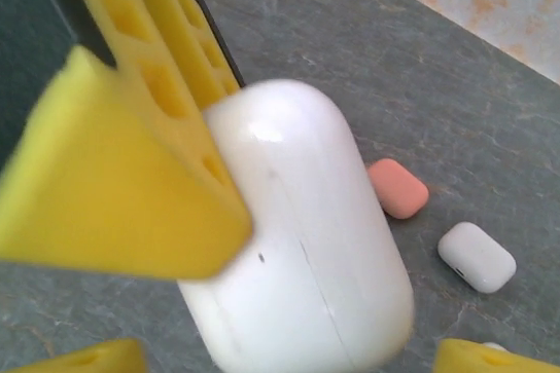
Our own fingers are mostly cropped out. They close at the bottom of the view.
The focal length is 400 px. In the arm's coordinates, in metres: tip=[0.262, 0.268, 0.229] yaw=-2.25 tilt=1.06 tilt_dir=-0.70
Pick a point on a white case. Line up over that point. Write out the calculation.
White case: at (306, 231)
Going straight down, the gripper lands at: (290, 358)
Gap right in the image ≈ 0.002 m
Gap up in the image ≈ 0.012 m
Image right, in the arm's axes = (cos(yaw), sin(yaw)) = (cos(-2.25), sin(-2.25)) = (-0.628, -0.778)
Image up, in the arm's axes = (-sin(yaw), cos(yaw)) = (0.778, -0.628)
Move = gap right × image right + gap up × image up = 0.002 × (-0.628, -0.778) + 0.012 × (0.778, -0.628) = (0.008, -0.009) m
Target = tip + move = (0.262, 0.268) + (0.008, -0.009) = (0.270, 0.259) m
Distance to move = √(0.008² + (-0.009)²) = 0.012 m
Lined up to begin with (within 0.02 m)? 0.012 < 0.02, so yes
